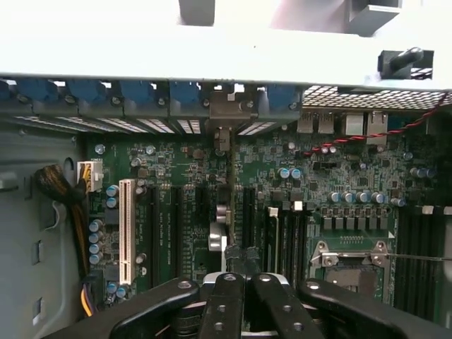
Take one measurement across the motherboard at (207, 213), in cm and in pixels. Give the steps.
Real size ≈ 27.6 cm
Opposite edges: (89, 213), (399, 213)
Size in pixels = 399 - 89 = 310 px
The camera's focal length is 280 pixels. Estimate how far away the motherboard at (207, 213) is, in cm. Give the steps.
Distance = focal length × real size / size in pixels = 280 × 27.6 / 310 = 24.9 cm
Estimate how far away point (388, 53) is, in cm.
9.1
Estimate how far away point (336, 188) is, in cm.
24.8
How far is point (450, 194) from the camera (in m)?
0.254
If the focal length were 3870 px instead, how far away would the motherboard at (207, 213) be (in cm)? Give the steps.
Distance = focal length × real size / size in pixels = 3870 × 27.6 / 310 = 344.6 cm
